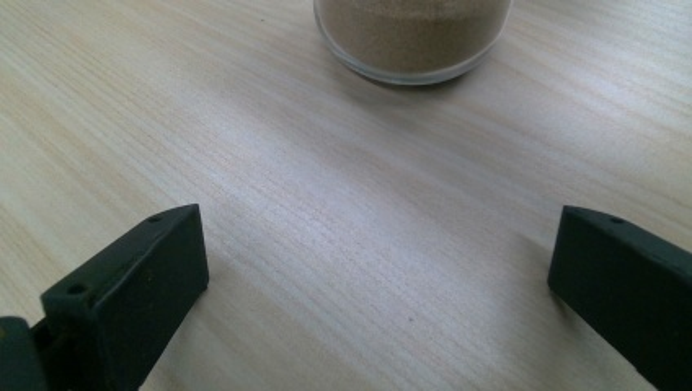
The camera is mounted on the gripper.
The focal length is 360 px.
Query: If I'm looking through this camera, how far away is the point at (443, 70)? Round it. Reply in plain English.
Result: The camera sees the point at (443, 70) at a depth of 6 inches.
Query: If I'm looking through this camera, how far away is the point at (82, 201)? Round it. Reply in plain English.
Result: The camera sees the point at (82, 201) at a depth of 6 inches.
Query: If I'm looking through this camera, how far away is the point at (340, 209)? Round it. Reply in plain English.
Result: The camera sees the point at (340, 209) at a depth of 6 inches.
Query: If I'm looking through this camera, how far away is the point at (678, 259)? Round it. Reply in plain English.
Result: The camera sees the point at (678, 259) at a depth of 3 inches.
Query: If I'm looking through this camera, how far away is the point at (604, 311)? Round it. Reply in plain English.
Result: The camera sees the point at (604, 311) at a depth of 3 inches.
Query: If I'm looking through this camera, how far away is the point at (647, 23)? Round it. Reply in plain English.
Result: The camera sees the point at (647, 23) at a depth of 8 inches.
